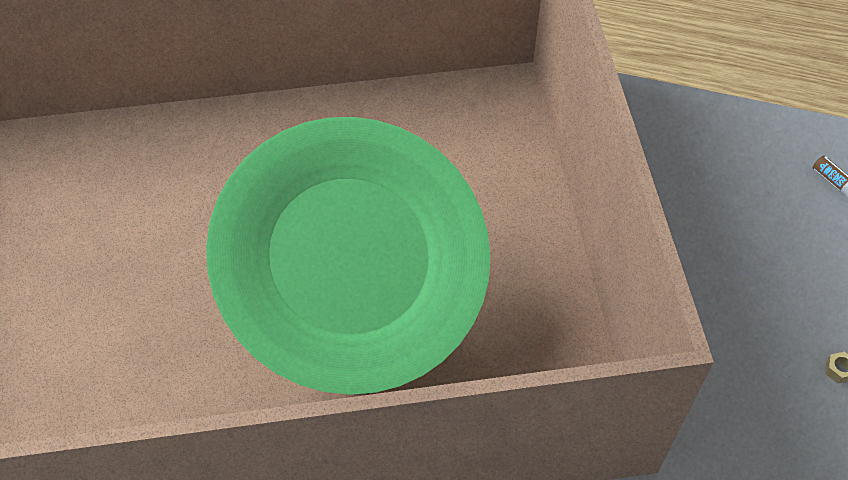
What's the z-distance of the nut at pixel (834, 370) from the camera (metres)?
About 0.756 meters.
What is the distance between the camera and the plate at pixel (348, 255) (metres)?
About 0.709 meters.
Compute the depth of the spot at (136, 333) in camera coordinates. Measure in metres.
About 0.783 meters.
